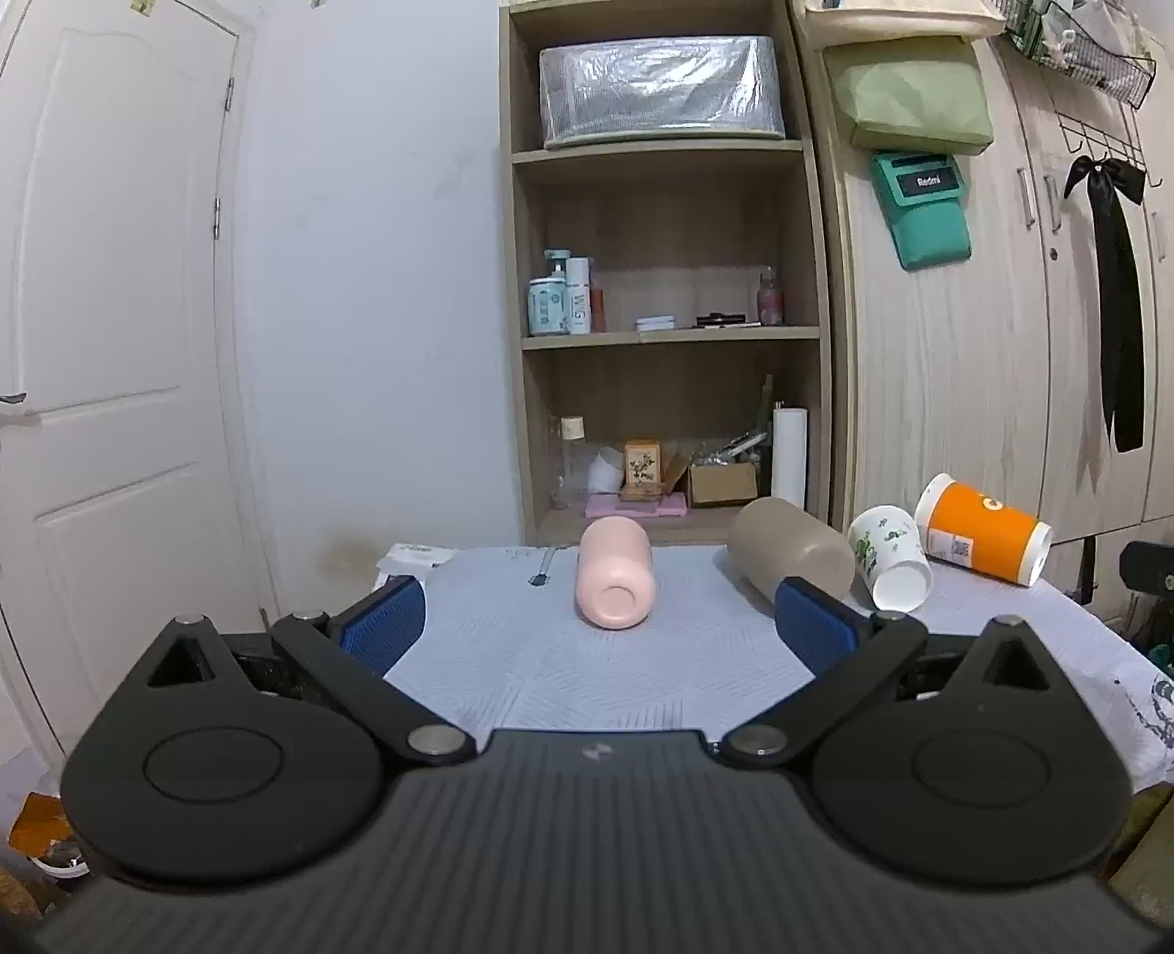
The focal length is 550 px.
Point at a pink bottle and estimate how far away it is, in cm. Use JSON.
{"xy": [617, 584], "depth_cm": 39.0}
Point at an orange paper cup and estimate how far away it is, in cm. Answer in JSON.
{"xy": [963, 528], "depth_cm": 42.0}
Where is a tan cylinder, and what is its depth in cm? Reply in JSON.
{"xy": [776, 541], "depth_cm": 40.0}
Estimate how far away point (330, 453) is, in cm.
128.1
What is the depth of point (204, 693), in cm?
5.8
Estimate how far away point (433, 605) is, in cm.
45.5
